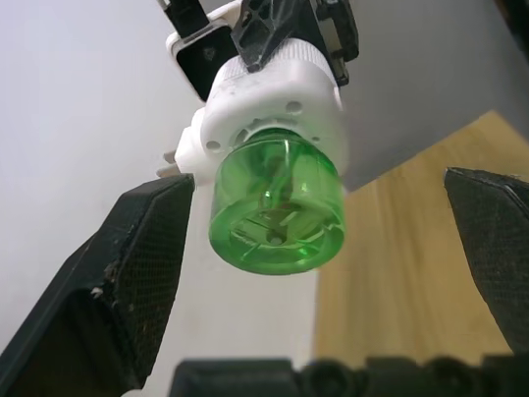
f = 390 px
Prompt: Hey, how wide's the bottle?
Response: About 41 mm.

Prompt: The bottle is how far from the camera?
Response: About 114 mm.

